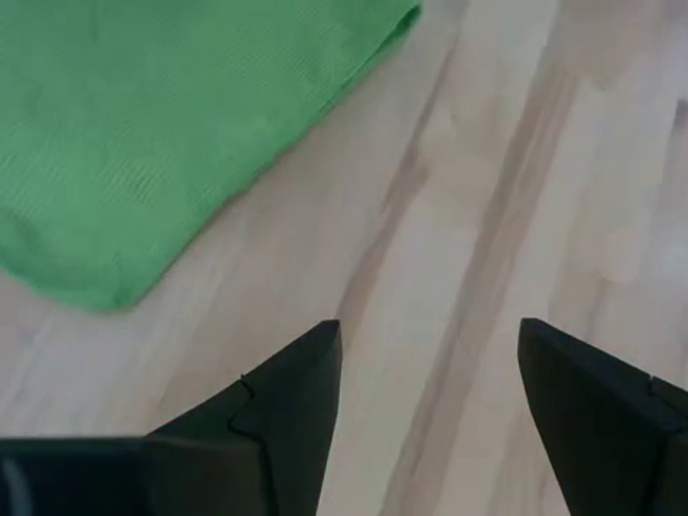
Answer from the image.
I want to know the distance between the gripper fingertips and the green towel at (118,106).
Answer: Approx. 0.148 m
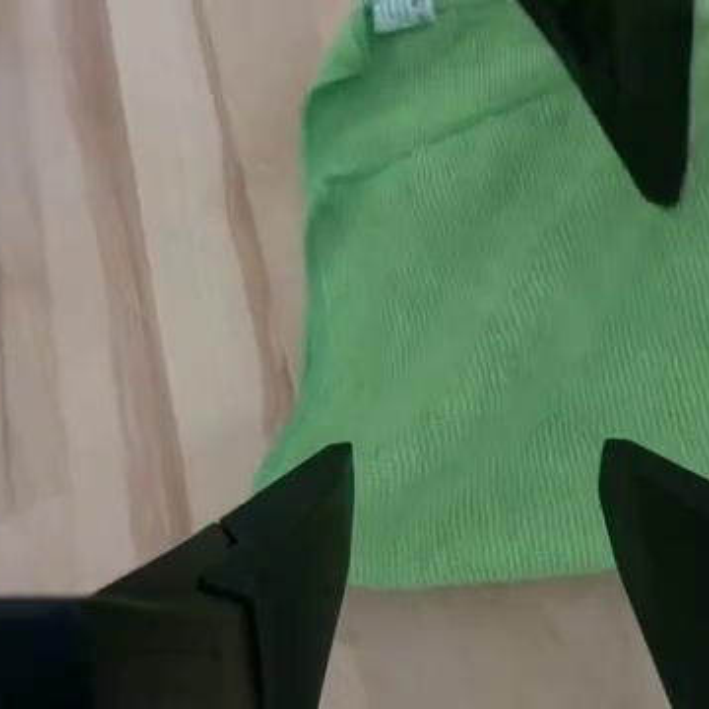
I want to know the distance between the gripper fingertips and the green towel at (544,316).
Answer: Approx. 0.112 m
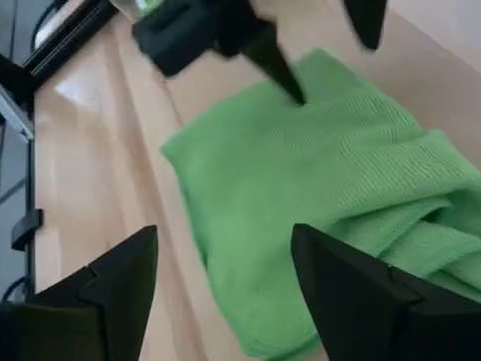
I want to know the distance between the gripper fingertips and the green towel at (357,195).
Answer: Approx. 0.107 m
